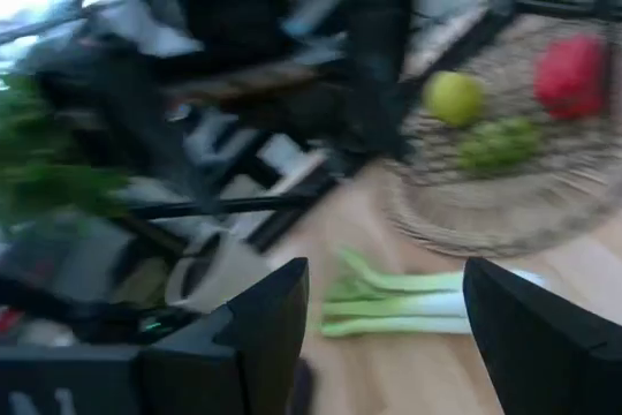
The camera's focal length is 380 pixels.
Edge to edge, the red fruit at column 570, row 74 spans 72 mm.
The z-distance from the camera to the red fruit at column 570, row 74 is 389 mm.
